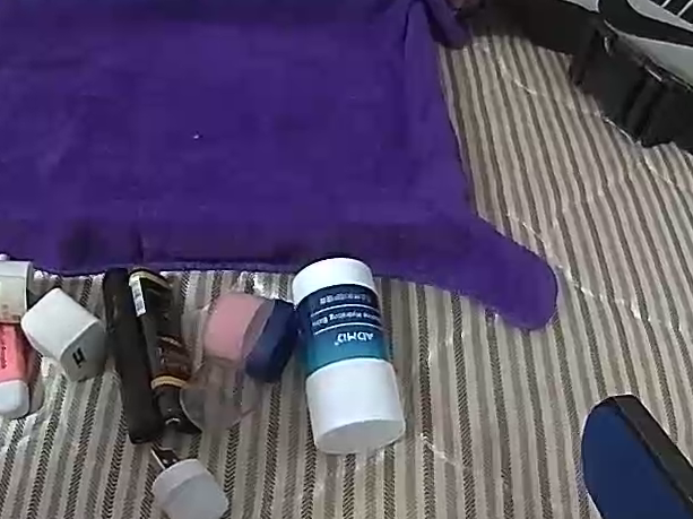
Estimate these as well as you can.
true width of the blue label seen at (339,318)	33 millimeters
nearest pick (the purple towel seen at (195,124), the small white cap seen at (195,502))	The small white cap
